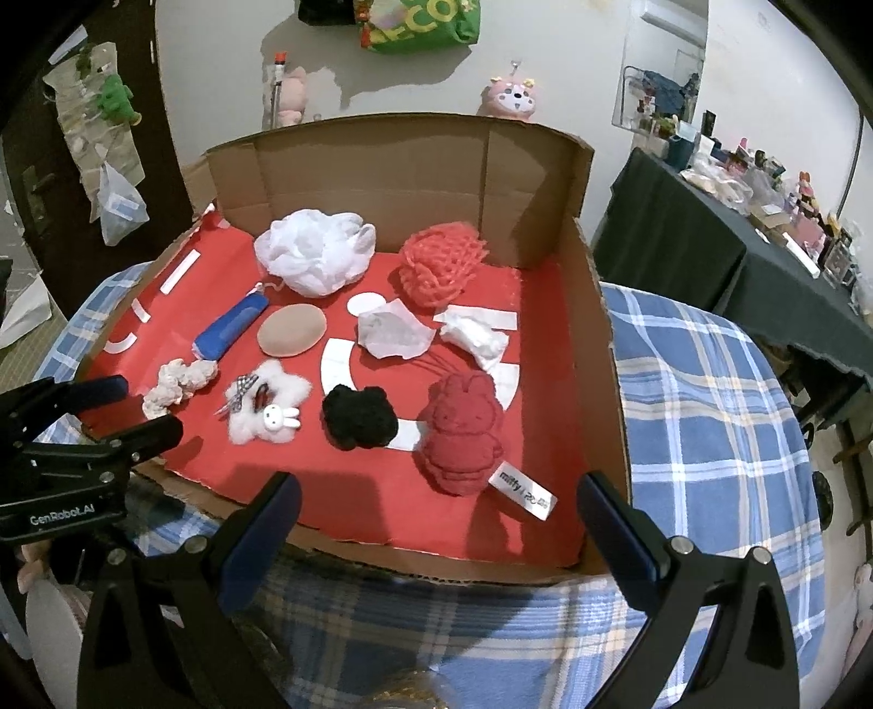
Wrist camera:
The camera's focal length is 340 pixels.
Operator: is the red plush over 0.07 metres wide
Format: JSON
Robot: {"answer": false}
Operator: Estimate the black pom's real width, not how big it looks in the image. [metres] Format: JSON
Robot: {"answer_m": 0.041}
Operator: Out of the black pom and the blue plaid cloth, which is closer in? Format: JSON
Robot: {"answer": "black pom"}
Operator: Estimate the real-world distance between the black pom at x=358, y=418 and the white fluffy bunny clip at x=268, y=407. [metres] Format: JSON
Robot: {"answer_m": 0.059}
